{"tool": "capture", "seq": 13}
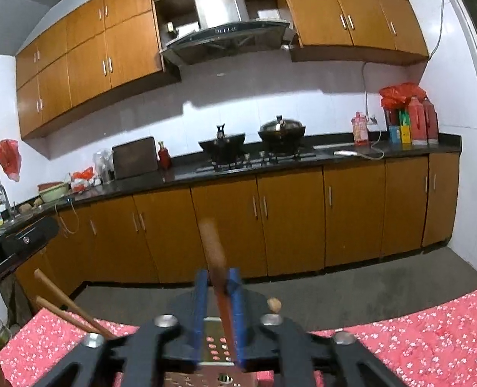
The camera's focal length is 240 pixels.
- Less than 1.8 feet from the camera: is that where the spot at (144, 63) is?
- no
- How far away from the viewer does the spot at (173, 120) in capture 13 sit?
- about 5.9 feet
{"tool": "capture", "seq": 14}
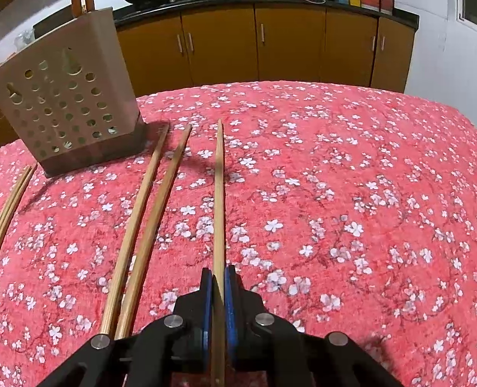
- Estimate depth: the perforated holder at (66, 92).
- about 0.5 feet
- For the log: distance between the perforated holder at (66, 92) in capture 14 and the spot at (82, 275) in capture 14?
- about 0.5 feet
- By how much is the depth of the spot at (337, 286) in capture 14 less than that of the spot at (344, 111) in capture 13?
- 5.1 feet
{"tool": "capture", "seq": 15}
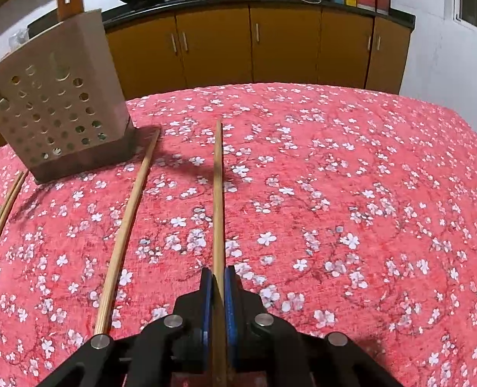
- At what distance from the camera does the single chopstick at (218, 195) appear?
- about 0.5 feet
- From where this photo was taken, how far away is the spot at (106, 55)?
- about 0.5 feet
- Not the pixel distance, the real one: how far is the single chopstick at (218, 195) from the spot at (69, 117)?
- about 0.5 feet
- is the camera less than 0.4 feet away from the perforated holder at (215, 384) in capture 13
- no
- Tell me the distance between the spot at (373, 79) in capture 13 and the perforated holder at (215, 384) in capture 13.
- about 7.1 feet
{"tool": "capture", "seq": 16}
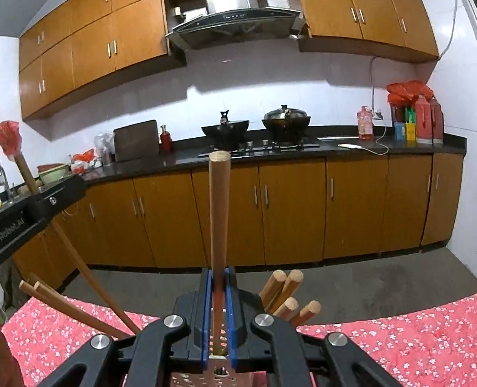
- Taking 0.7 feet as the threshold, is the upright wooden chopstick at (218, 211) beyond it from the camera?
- no
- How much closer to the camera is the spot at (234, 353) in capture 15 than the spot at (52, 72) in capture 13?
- 4.2 feet
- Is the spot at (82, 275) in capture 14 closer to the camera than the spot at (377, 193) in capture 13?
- yes
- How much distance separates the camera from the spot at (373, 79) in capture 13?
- about 5.2 feet
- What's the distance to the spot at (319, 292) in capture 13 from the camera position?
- about 4.2 feet
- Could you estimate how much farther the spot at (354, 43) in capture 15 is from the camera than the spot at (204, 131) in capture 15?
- about 2.9 feet
